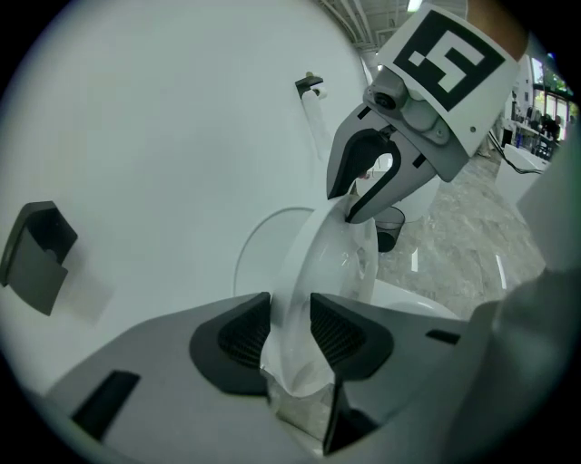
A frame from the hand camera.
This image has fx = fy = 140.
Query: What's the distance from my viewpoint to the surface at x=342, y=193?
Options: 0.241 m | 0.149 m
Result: 0.149 m
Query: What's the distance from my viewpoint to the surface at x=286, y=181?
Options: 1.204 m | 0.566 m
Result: 0.566 m
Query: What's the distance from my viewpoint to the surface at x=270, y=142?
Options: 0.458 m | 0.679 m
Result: 0.458 m
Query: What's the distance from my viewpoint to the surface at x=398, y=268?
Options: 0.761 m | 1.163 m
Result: 0.761 m
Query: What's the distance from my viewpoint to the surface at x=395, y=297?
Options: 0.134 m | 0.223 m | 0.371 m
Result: 0.371 m
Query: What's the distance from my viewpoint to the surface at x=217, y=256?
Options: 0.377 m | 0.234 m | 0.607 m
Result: 0.377 m
